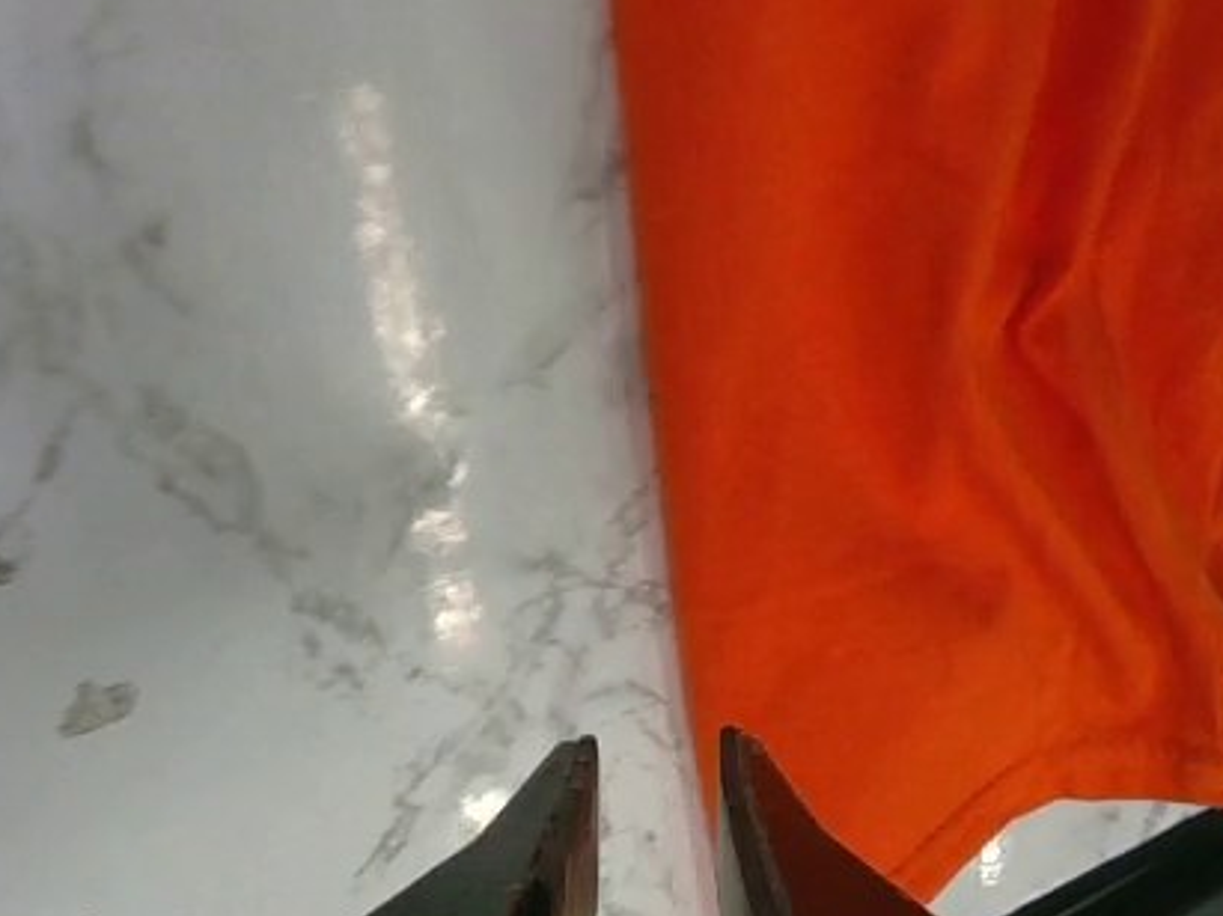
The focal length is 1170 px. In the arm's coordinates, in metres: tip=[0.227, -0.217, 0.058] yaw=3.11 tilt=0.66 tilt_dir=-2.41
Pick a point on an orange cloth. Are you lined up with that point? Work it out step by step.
Orange cloth: pixel (995, 176)
Spot straight below the gripper: (500, 619)
Offset right in the image ≈ 0.087 m
Offset up in the image ≈ 0.065 m
Image right, in the arm's axes = (cos(yaw), sin(yaw)) = (cos(3.11), sin(3.11)) = (-1.000, 0.032)
Image up, in the arm's axes = (-sin(yaw), cos(yaw)) = (-0.032, -1.000)
Move = offset right × image right + offset up × image up = 0.087 × (-1.000, 0.032) + 0.065 × (-0.032, -1.000) = (-0.089, -0.062) m
Target = tip + move = (0.227, -0.217) + (-0.089, -0.062) = (0.138, -0.279) m
Distance to move = √((-0.089)² + (-0.062)²) = 0.108 m
Lined up (within 0.02 m)? 0.108 ≥ 0.02, so no
